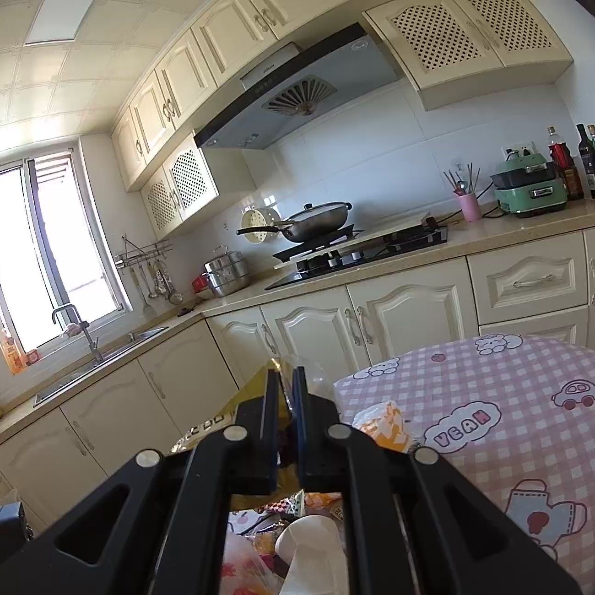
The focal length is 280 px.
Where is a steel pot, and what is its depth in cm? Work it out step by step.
Location: (313, 222)
Opposite edges: (292, 215), (302, 242)
Size in pixels = √((302 − 292)² + (242 − 215)²) = 29 px
Actual size ≈ 12.6 cm
Distance = focal length × actual size ÷ size in pixels = 280 × 12.6 ÷ 29 = 121.7 cm
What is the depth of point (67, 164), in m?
1.461
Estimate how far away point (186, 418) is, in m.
1.240
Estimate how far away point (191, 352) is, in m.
1.342
